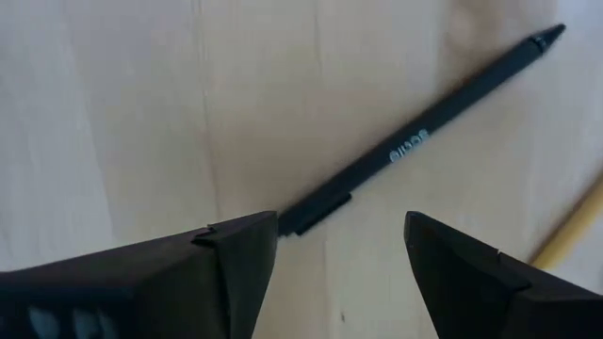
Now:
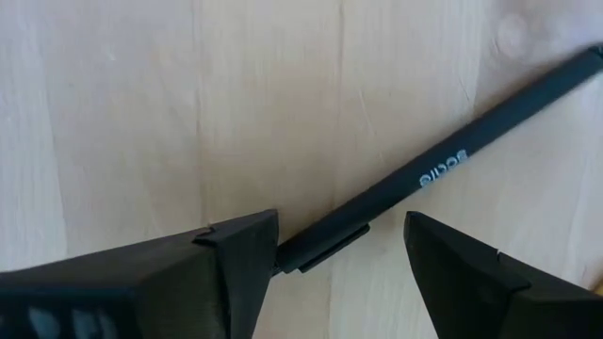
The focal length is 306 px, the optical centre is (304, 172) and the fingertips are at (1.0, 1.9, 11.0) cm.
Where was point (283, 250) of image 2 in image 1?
[283, 219]
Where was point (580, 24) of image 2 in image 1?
[519, 17]
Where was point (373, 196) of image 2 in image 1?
[353, 172]
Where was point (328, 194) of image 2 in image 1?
[317, 169]
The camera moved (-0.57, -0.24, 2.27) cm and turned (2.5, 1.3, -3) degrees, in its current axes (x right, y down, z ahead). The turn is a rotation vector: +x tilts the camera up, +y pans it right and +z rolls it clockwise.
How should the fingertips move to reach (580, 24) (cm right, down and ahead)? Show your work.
Match in image 1: (519, 17)
Lens distortion: small
Without the rotation = (519, 17) rotated by (-2.5, -1.3, 3) degrees = (512, 46)
Shift in x = 512 - 580 = -68 px
Pixels from centre = 512 - 304 = 208 px
Depth = (focal length * move right - pixels from centre * move ahead) / shift = (306 * (-0.57) - 208 * 2.27) / (-68) = (-174.42 - 472.16) / (-68) = -646.58 / (-68) = 9.5 cm
Right of the camera ~ 8.7 cm
Down from the camera ~ -4.7 cm
From the fingertips = (right, down, depth) - fingertips = (8.7, -4.7, 9.5) - (1.0, 1.9, 11.0) = (7.7, -6.6, -1.5) cm
Is that point where the fingertips would close? no
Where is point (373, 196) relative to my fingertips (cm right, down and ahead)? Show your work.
Match in image 1: (353, 172)
Lens distortion: small
Without the rotation = (353, 172) rotated by (-2.5, -1.3, 3) degrees = (346, 188)
Shift in x = 346 - 373 = -27 px
Pixels from centre = 346 - 304 = 42 px
Depth = (focal length * move right - pixels from centre * move ahead) / shift = (306 * (-0.57) - 42 * 2.27) / (-27) = (-174.42 - 95.34) / (-27) = -269.76 / (-27) = 10.0 cm
Right of the camera = (x - centre x) * depth / focal length = (373 - 304) * 10.0 / 306 = 2.3 cm
Down from the camera = (y - centre y) * depth / focal length = (196 - 172) * 10.0 / 306 = 0.8 cm
From the fingertips = (right, down, depth) - fingertips = (2.3, 0.8, 10.0) - (1.0, 1.9, 11.0) = (1.3, -1.1, -1.0) cm
Is that point where the fingertips would close? maybe
